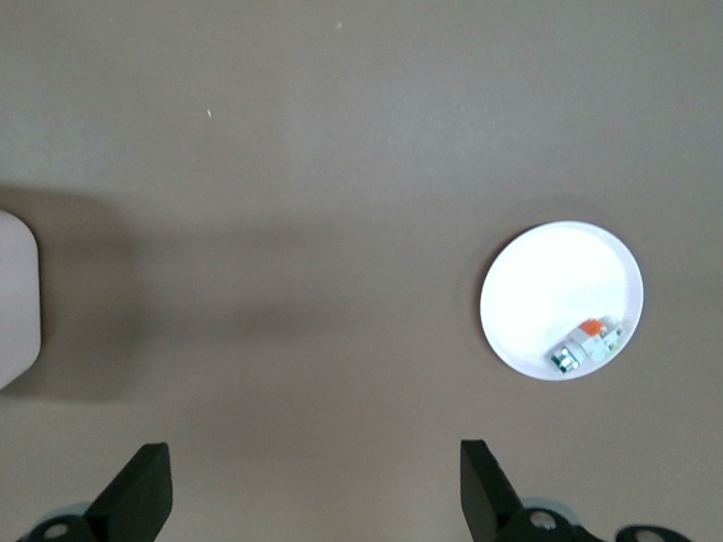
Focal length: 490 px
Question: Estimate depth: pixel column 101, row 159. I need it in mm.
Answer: 538 mm.

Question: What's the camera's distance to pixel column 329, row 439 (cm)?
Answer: 60.9 cm.

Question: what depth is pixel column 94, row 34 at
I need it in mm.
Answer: 513 mm.

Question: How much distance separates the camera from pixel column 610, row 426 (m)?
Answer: 0.614 m.

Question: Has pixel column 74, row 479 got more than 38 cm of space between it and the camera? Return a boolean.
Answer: True

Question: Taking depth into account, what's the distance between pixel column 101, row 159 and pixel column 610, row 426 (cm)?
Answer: 68.2 cm.

